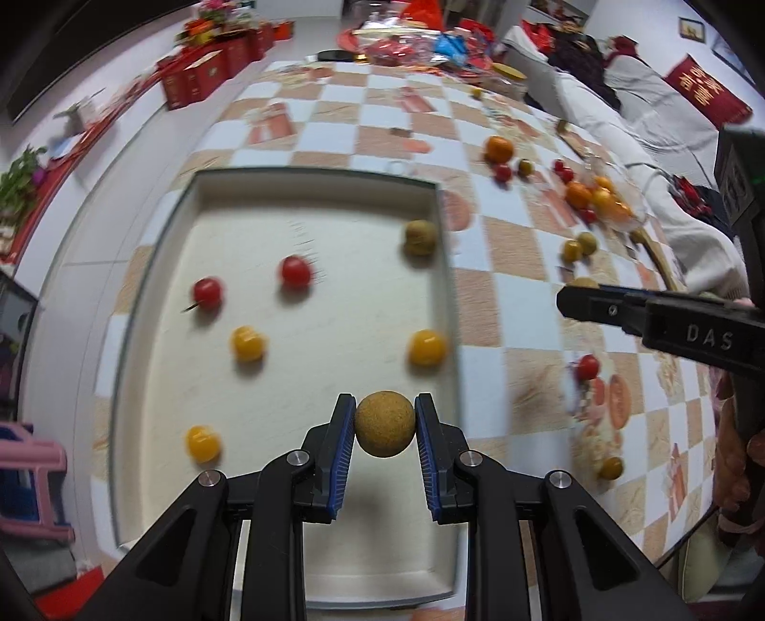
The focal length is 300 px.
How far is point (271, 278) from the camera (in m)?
0.197
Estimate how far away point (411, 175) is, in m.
0.267
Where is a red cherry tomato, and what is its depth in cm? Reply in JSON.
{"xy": [296, 270], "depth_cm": 18.2}
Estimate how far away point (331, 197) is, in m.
0.229
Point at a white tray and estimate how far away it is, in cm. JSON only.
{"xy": [341, 339], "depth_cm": 19.0}
